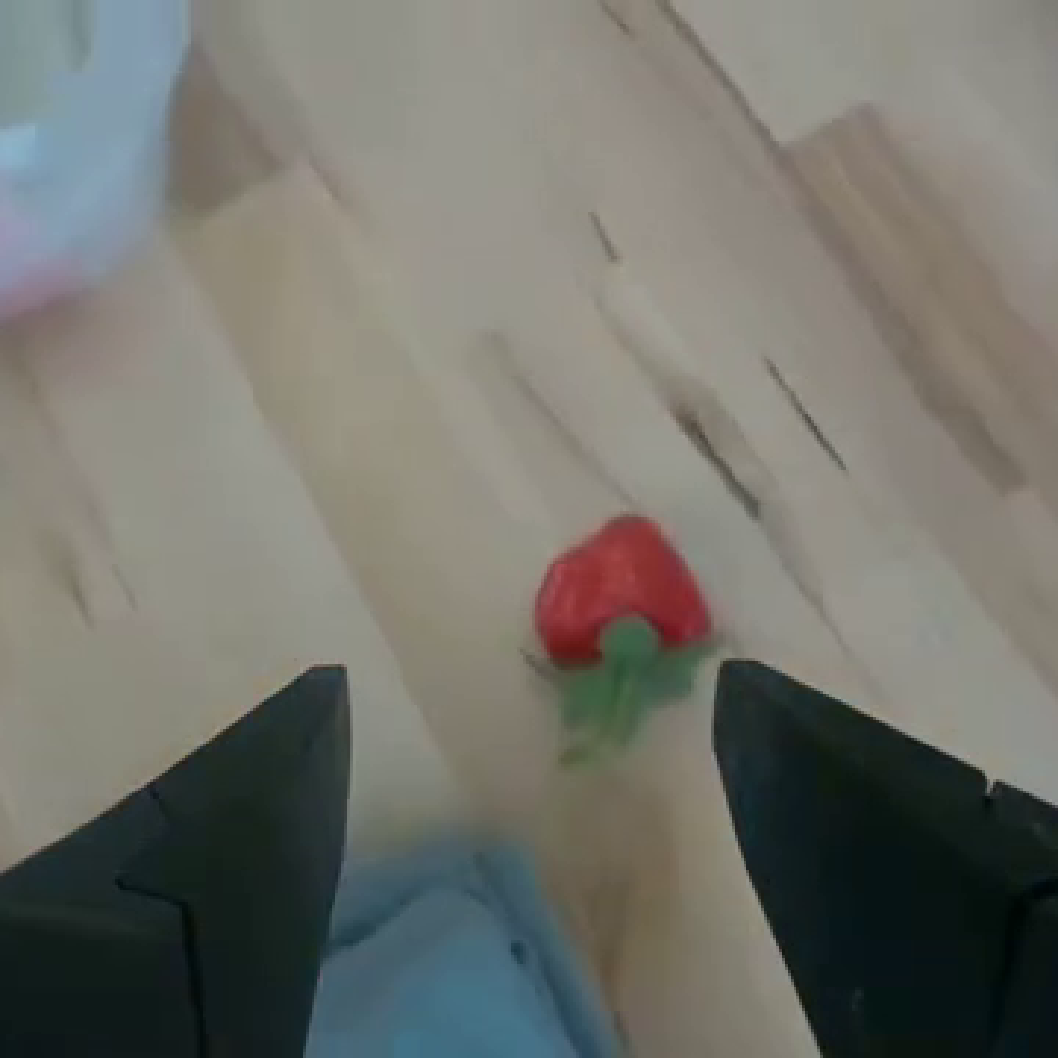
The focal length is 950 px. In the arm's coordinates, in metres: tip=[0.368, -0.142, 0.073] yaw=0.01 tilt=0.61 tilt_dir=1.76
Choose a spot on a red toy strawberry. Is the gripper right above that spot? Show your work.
Red toy strawberry: pixel (621, 612)
Going straight down, the gripper lands at: (550, 725)
Error right in the picture: about 0.013 m
Error up in the picture: about 0.019 m
Picture right, in the arm's axes = (cos(yaw), sin(yaw)) = (cos(0.01), sin(0.01)) = (1.000, 0.010)
Picture up, in the arm's axes = (-sin(yaw), cos(yaw)) = (-0.010, 1.000)
Move = error right * picture right + error up * picture up = 0.013 * (1.000, 0.010) + 0.019 * (-0.010, 1.000) = (0.013, 0.019) m
Goal = tip + move = (0.368, -0.142) + (0.013, 0.019) = (0.381, -0.123) m
Length of the move = sqrt(0.013^2 + 0.019^2) = 0.023 m
Lined up (within 0.02 m)? 0.023 >= 0.02, so no
